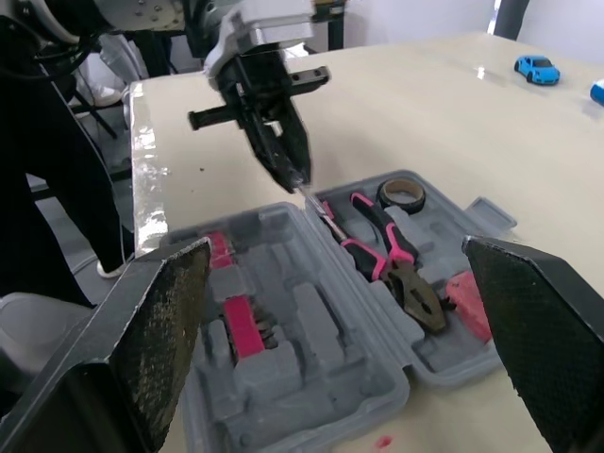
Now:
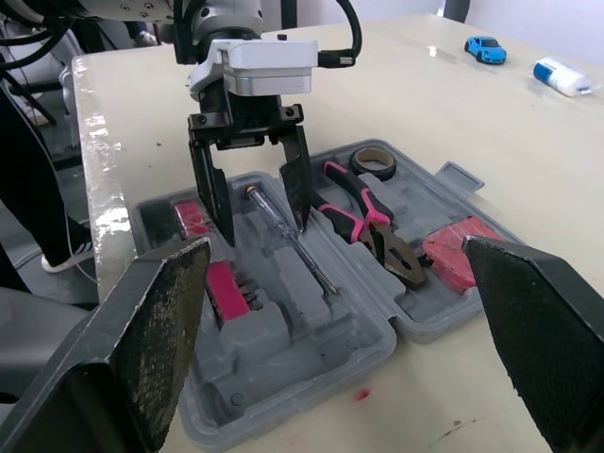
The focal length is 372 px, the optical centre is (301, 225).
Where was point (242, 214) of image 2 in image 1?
[266, 246]
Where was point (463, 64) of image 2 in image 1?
[513, 86]
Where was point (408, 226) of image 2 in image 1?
[433, 265]
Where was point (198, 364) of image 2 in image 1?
[211, 400]
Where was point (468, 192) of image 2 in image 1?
[499, 231]
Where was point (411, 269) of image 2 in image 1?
[432, 313]
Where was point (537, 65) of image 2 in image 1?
[594, 86]
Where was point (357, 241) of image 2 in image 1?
[378, 279]
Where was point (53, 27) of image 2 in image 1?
moved
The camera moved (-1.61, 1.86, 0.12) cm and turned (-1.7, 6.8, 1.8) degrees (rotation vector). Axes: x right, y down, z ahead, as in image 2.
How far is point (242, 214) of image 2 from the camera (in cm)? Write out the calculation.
Same point in image 1: (266, 246)
Lens distortion: small
With the camera's turn undone = (266, 246) rotated by (1.7, -6.8, -1.8) degrees = (221, 237)
Shift in y = 237 − 214 = 23 px
Pixels from centre = 237 − 225 = 12 px
Depth = (focal length × move down − pixels from centre × move ahead) ÷ shift = (372 × 1.86 − 12 × 0.12) ÷ 23 = (691.92 − 1.44) ÷ 23 = 690.48 ÷ 23 = 30.0 cm
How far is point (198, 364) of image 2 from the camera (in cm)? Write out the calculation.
Same point in image 1: (211, 400)
Lens distortion: small
With the camera's turn undone = (211, 400) rotated by (1.7, -6.8, -1.8) degrees = (170, 396)
Shift in y = 396 − 364 = 32 px
Pixels from centre = 396 − 225 = 171 px
Depth = (focal length × move down − pixels from centre × move ahead) ÷ shift = (372 × 1.86 − 171 × 0.12) ÷ 32 = (691.92 − 20.52) ÷ 32 = 671.4 ÷ 32 = 21.0 cm
